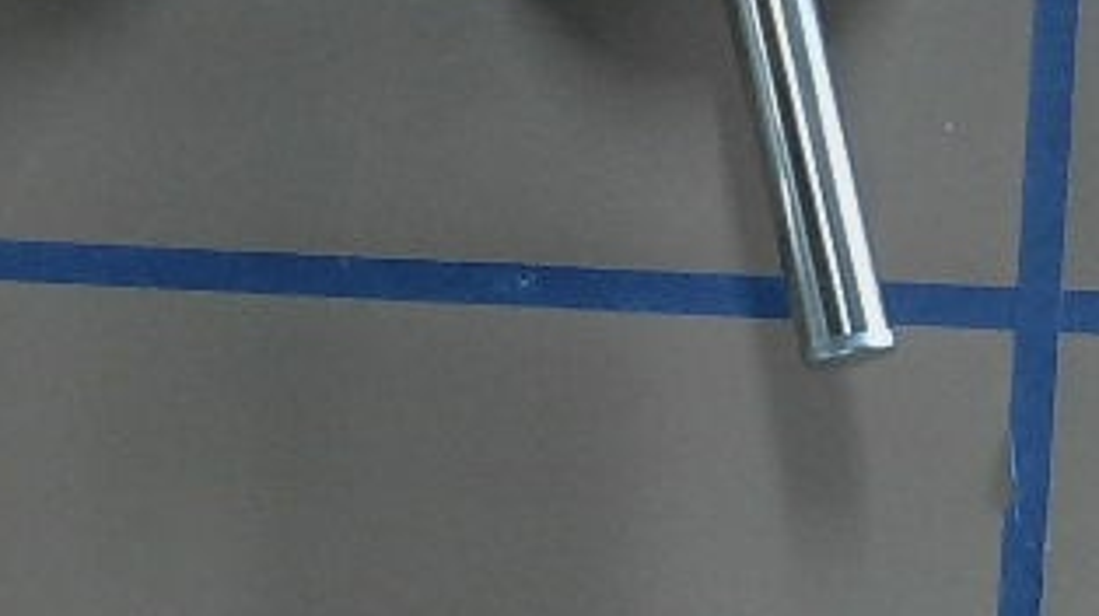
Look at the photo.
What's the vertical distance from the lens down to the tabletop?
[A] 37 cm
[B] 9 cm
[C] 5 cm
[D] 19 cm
A
